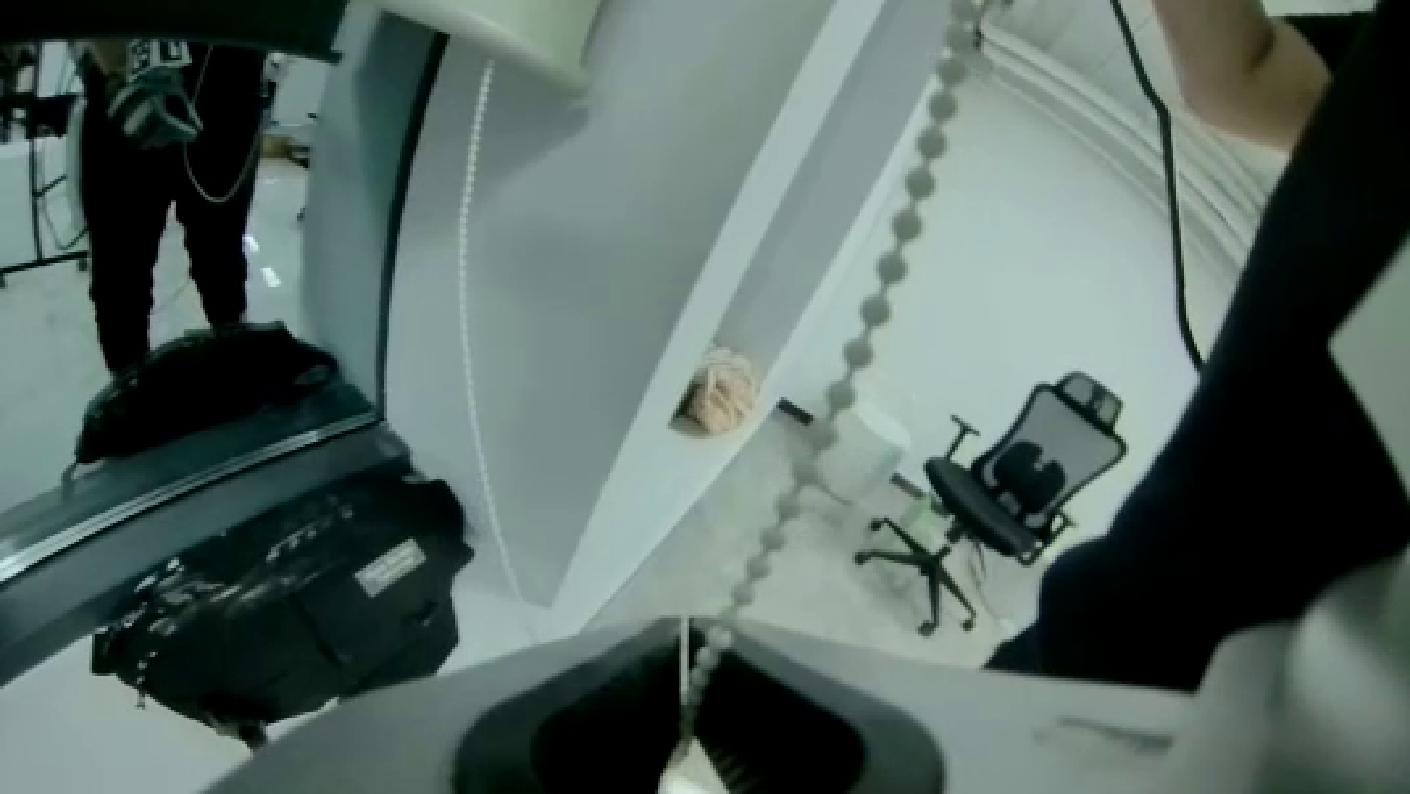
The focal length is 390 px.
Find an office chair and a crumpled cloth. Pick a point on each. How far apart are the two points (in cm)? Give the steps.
Office chair: at (1011, 495), depth ≈ 149.9 cm
Crumpled cloth: at (727, 387), depth ≈ 91.7 cm
Gap across the image ≈ 152.0 cm
Depth gap = 149.9 − 91.7 = 58.2 cm
Total distance = √(gap across the image² + depth gap²) = √(152.0² + 58.2²) = 162.8 cm
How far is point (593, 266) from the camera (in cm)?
27.3
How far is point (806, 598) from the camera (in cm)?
142.4
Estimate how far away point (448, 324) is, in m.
0.362
